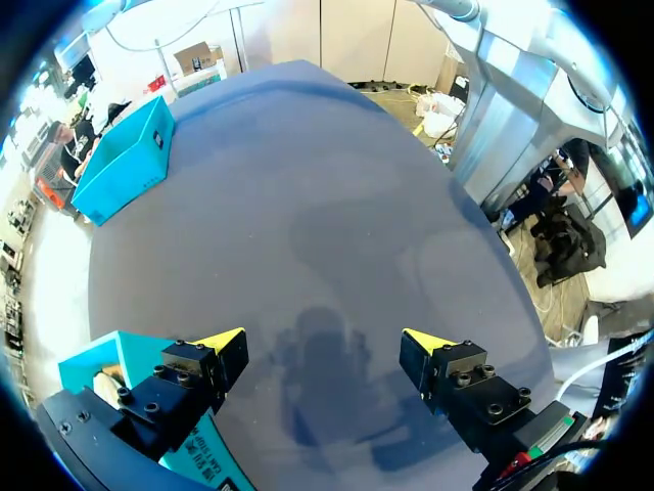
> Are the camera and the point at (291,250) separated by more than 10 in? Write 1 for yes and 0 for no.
1
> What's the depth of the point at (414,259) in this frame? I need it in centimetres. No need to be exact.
It's about 34 cm away.
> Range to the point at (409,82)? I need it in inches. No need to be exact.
Looks like 79 in.
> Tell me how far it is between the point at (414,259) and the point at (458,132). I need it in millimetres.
Around 709 mm.
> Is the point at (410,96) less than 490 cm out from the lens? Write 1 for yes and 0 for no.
1
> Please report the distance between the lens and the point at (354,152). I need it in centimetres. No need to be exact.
Looks like 44 cm.
